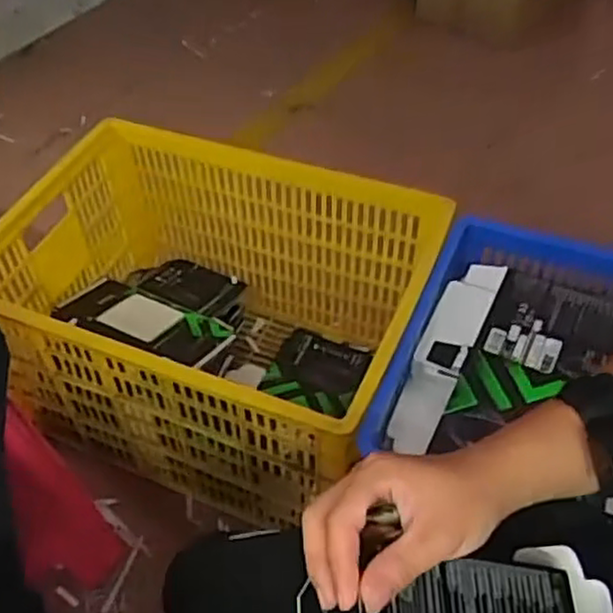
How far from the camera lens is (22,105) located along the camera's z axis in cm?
228.5

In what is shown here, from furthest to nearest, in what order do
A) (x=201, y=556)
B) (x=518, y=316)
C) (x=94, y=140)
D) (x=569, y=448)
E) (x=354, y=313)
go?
1. (x=354, y=313)
2. (x=94, y=140)
3. (x=518, y=316)
4. (x=201, y=556)
5. (x=569, y=448)

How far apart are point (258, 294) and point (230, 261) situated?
3.68 inches

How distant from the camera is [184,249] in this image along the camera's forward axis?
1.56 metres

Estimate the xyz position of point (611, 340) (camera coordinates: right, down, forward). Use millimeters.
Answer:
(424, 48, 1014)

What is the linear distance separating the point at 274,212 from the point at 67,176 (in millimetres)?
388

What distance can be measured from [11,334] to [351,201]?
619 millimetres

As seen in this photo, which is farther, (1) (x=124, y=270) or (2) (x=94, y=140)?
(1) (x=124, y=270)

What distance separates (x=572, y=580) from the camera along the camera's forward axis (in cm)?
52.2

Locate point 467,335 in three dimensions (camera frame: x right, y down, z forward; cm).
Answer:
(23.0, 4.2, 103.0)

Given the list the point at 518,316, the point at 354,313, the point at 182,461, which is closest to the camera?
the point at 518,316

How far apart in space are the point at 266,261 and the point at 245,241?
0.201ft

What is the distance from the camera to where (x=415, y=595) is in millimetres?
429

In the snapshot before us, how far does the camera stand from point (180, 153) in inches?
50.99

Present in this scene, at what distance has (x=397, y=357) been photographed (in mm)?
1012

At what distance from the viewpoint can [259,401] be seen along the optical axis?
0.90 meters

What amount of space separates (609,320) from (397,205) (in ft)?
1.19

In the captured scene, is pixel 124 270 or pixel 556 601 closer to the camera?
pixel 556 601

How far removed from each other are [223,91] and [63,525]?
69.12 inches

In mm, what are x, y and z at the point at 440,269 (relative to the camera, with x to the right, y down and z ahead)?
(209, -57, 1128)

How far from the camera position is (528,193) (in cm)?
246.3

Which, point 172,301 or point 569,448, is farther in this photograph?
point 172,301

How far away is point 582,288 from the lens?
1.10 m
